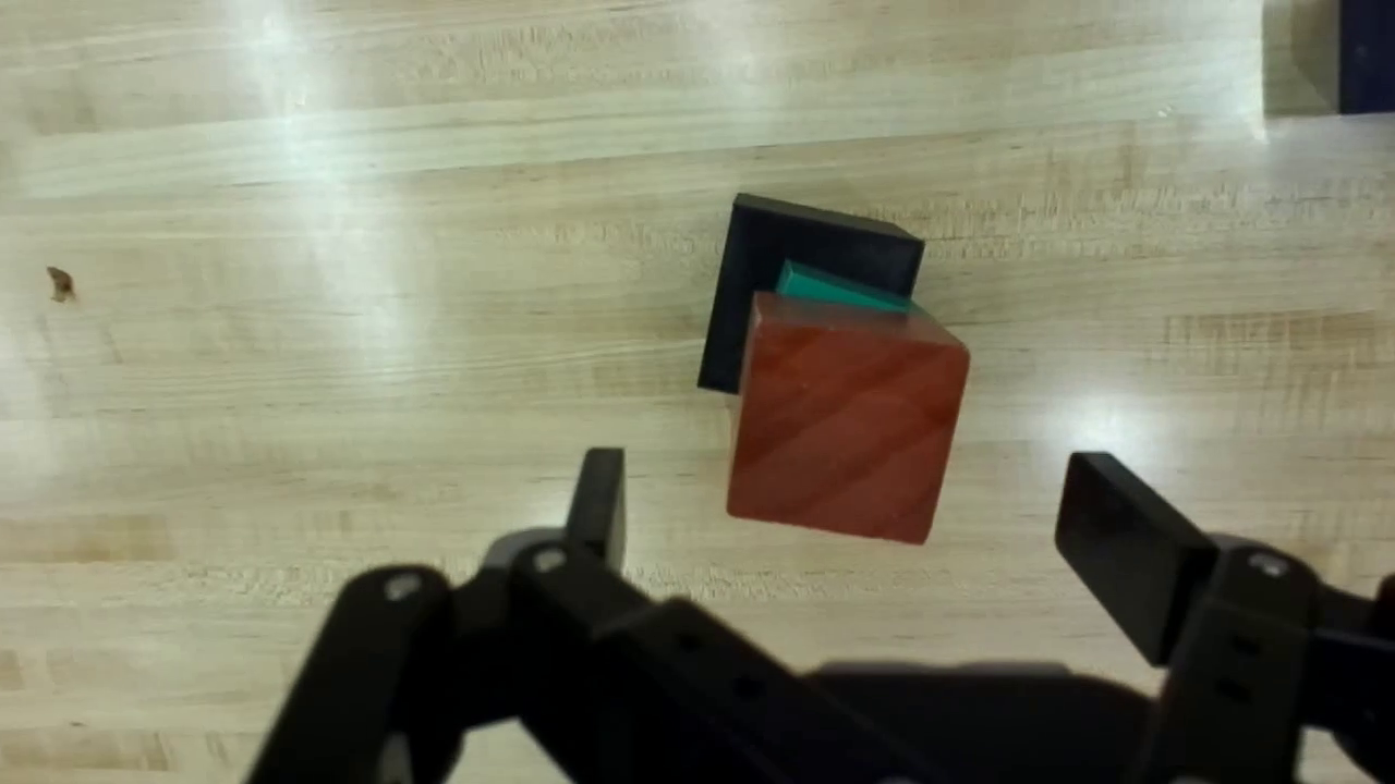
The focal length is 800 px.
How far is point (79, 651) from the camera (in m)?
0.433
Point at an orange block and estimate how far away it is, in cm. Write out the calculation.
Pixel: (854, 371)
Endpoints: (741, 402), (953, 432)
Apparent size = √((953 - 741)² + (432 - 402)²) = 214 px
Physical size ≈ 4.9 cm
Depth = focal length × physical size / apparent size = 800 × 4.9 / 214 = 18.3 cm
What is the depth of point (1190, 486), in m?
0.350
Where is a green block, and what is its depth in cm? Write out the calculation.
Pixel: (807, 284)
Endpoints: (780, 276), (897, 312)
Apparent size = √((897 - 780)² + (312 - 276)²) = 122 px
Physical size ≈ 3.6 cm
Depth = focal length × physical size / apparent size = 800 × 3.6 / 122 = 23.6 cm
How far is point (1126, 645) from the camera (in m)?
0.373
